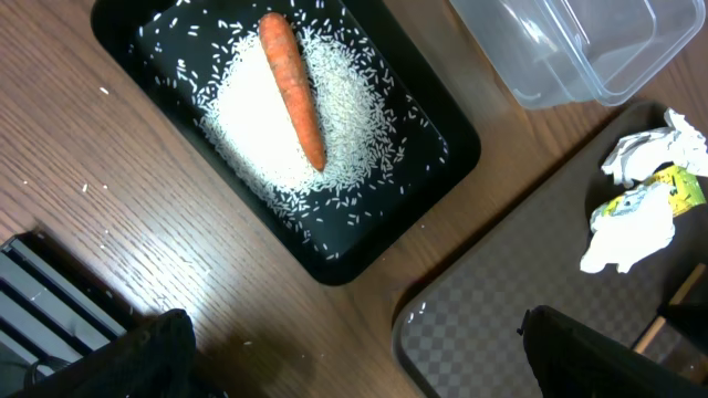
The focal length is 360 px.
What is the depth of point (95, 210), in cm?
28.0
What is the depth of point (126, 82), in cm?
27.9
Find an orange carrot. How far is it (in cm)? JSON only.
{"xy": [279, 43], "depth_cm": 28.0}
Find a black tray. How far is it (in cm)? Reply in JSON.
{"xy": [446, 139], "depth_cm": 34.2}
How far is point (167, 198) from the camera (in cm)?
29.2
